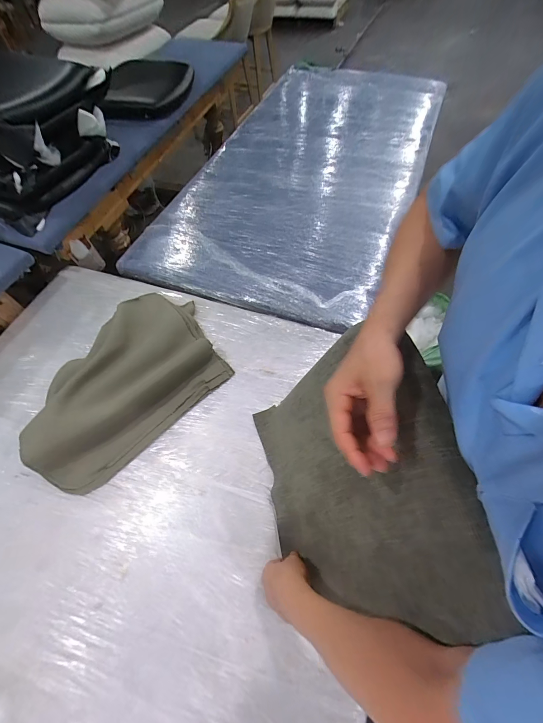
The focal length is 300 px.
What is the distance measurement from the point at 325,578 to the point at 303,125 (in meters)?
1.762

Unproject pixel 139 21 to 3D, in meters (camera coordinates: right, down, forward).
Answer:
(-0.624, -1.612, 1.423)

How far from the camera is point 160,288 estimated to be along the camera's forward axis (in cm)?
97.4

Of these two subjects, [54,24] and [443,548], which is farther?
[54,24]

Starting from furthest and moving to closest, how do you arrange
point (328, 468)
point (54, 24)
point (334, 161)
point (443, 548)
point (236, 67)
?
point (236, 67), point (54, 24), point (334, 161), point (328, 468), point (443, 548)

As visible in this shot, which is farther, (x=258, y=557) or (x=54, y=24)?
(x=54, y=24)

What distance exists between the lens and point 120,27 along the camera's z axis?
134.1 cm

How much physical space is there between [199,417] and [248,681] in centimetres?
49.4

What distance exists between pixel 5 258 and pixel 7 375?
0.350 meters

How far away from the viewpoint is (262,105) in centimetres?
148.4

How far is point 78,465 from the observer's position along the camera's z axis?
668 mm

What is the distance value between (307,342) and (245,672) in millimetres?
692

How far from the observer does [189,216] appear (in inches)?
44.28

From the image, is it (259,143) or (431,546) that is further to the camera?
(259,143)

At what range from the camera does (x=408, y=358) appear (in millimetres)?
395

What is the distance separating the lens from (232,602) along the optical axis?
573mm

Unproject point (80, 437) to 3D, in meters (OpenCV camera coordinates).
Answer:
(-0.425, 0.169, 0.669)

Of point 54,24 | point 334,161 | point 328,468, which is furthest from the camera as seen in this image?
point 54,24

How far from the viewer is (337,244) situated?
1.007 meters

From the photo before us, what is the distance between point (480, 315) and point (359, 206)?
3.323 feet

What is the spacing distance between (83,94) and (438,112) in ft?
4.971

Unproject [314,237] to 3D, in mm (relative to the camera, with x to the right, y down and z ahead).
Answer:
(148, -426, 1029)

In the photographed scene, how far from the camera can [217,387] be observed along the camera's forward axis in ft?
2.566
